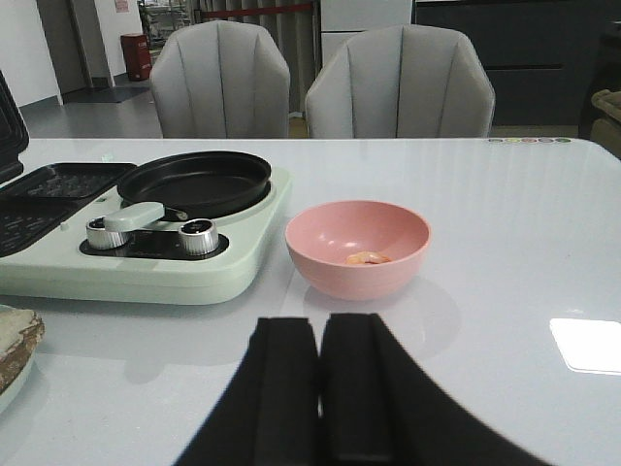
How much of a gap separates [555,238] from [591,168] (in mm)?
248

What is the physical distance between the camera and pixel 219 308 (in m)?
0.433

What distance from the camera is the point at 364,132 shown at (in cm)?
132.8

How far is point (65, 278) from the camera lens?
0.404 meters

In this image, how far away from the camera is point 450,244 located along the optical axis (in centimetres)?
52.0

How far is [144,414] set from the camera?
33.0 centimetres

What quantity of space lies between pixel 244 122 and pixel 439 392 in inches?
70.21

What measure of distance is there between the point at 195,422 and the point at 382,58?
1167 millimetres

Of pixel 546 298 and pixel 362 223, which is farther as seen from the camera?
pixel 362 223

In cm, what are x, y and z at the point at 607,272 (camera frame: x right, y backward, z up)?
(28.5, -45.8, -4.8)

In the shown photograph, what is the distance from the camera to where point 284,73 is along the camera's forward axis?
5.470 ft

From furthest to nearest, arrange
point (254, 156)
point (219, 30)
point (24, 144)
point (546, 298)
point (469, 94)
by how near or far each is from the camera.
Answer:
point (219, 30) > point (469, 94) > point (24, 144) > point (254, 156) > point (546, 298)

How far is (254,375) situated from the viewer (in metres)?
0.089

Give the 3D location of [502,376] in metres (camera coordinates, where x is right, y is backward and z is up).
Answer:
(0.139, -0.344, -0.110)

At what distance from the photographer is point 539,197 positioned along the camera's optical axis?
62.0 centimetres

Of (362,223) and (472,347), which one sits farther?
(362,223)

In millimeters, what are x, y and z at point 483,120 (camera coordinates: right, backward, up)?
(422, -1153, 242)

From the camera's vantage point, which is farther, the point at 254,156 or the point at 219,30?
the point at 219,30

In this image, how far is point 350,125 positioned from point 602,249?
88.5 centimetres

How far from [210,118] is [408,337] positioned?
1547 millimetres

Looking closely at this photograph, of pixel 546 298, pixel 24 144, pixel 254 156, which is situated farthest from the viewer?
pixel 24 144

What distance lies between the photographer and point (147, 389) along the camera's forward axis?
34.9 centimetres

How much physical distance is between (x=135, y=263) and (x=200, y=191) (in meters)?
0.163
